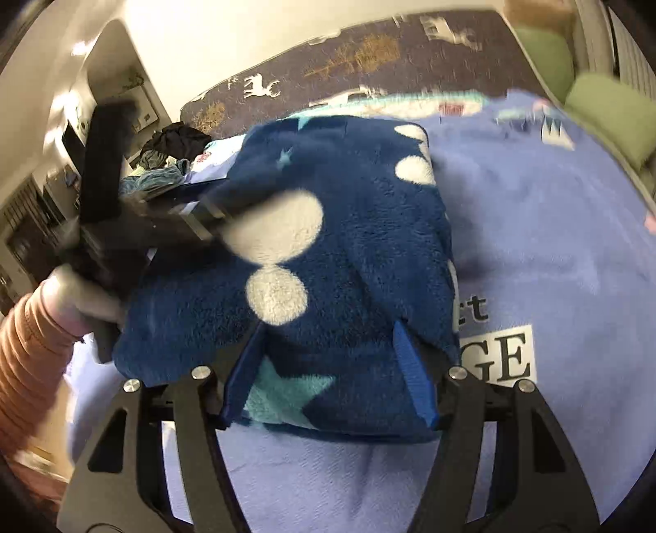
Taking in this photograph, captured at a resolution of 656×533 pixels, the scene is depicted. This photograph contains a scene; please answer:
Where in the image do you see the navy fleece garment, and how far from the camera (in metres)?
[352, 254], 0.126 metres

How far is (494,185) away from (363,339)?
0.690ft

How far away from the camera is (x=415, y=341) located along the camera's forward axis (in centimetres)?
9.2

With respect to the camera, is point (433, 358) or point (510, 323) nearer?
point (433, 358)

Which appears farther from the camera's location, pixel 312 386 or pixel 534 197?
pixel 534 197

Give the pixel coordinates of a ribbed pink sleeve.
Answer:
(25, 361)

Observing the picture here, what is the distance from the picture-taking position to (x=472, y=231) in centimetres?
17.3

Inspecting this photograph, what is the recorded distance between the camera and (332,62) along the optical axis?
0.903m

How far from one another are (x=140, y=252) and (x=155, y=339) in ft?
0.185

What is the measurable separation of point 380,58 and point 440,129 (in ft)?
2.803

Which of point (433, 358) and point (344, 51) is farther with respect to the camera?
point (344, 51)

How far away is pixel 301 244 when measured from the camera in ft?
0.454

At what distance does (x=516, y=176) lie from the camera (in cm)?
20.8

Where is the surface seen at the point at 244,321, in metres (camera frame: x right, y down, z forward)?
(-0.041, 0.030, 0.116)

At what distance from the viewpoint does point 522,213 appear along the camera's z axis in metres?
0.169

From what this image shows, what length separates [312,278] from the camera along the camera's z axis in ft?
0.410

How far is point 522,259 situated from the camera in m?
0.141

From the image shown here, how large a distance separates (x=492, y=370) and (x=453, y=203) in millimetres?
146

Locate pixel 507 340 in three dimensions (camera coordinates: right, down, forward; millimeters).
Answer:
(104, 46, 115)

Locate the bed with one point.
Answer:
(553, 254)
